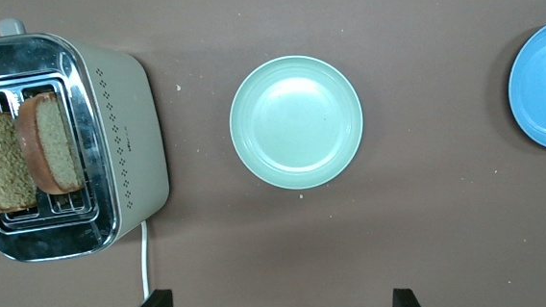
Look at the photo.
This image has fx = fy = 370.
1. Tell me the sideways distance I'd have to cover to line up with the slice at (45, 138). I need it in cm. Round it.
Left by 25cm.
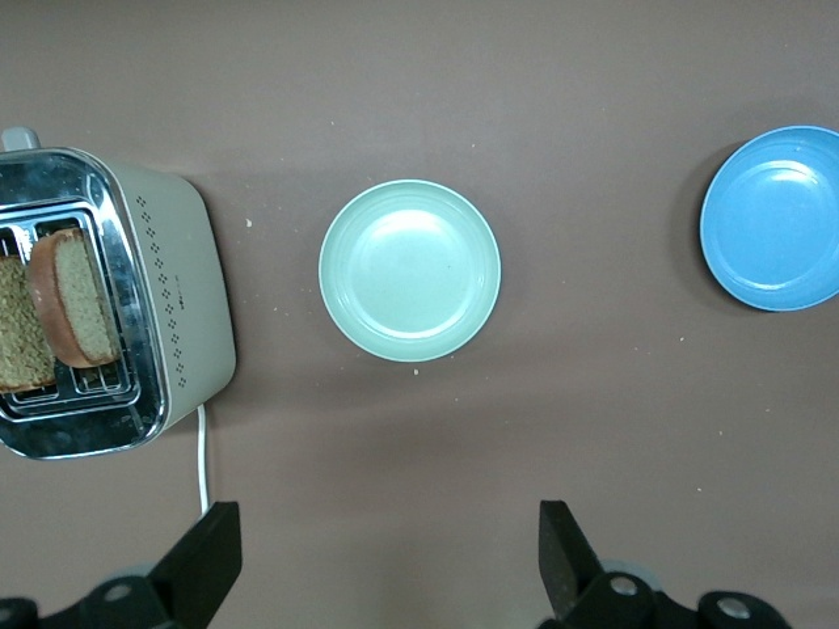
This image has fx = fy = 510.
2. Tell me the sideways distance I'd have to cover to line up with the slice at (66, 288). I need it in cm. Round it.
Left by 25cm.
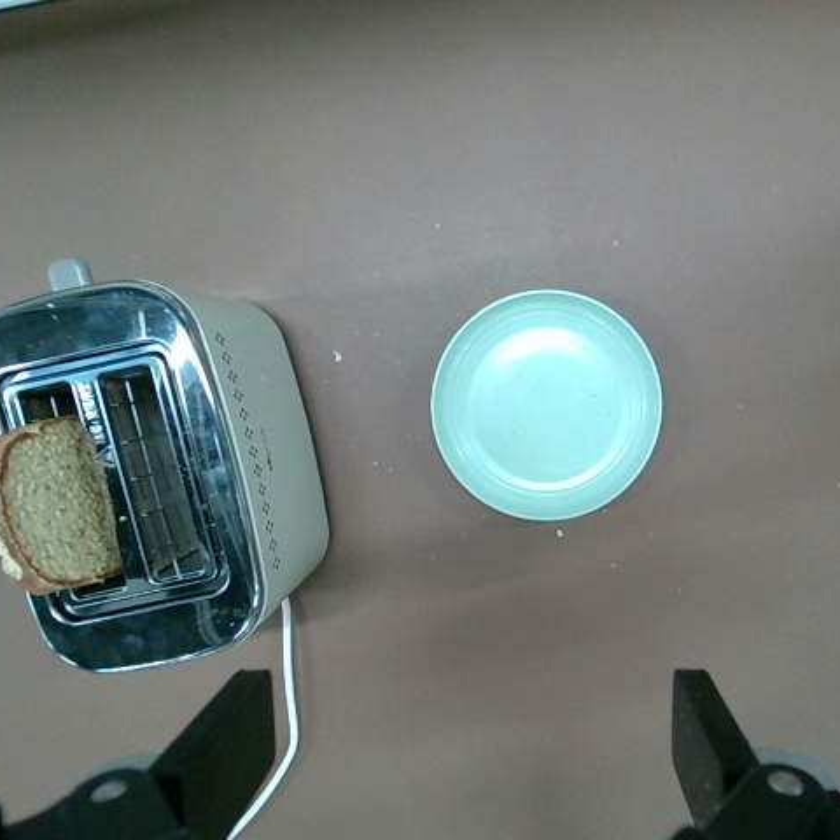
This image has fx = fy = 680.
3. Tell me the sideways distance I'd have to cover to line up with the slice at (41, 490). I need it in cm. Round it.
Left by 28cm.
